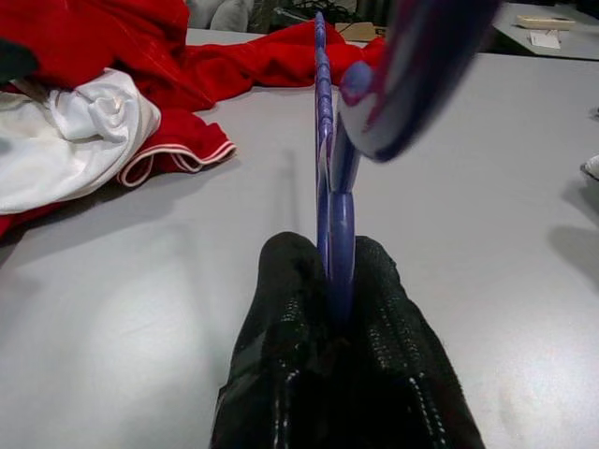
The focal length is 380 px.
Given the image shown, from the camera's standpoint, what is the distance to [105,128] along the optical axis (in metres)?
0.271

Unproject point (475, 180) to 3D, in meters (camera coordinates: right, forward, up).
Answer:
(0.161, 0.349, 0.039)

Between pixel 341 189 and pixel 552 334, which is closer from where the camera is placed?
pixel 341 189

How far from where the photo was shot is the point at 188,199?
0.974 ft

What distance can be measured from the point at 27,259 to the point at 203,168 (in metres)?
0.144

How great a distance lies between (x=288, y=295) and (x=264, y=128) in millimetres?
350

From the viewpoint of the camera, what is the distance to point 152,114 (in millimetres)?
296

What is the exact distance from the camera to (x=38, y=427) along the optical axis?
0.166 m

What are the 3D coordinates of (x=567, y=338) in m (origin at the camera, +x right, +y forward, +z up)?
(0.154, 0.220, -0.066)

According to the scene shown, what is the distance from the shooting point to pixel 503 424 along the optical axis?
0.180 m

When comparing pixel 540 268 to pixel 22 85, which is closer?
pixel 540 268

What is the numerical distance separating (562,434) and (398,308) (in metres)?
0.175

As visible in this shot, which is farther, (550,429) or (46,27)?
(46,27)

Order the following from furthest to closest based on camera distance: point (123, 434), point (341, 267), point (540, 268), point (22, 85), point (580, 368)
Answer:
point (22, 85), point (540, 268), point (580, 368), point (123, 434), point (341, 267)

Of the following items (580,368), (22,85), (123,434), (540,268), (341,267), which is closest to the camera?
(341,267)

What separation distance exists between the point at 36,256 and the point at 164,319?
10.0 cm

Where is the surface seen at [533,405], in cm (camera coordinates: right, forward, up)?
(11.4, 18.8, -8.9)

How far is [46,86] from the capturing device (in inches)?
11.85

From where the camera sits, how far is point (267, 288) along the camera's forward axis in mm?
71

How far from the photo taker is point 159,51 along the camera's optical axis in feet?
1.298

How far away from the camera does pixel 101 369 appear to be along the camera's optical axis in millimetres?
187

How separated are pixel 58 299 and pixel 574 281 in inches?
12.69

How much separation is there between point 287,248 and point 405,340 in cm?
3.1
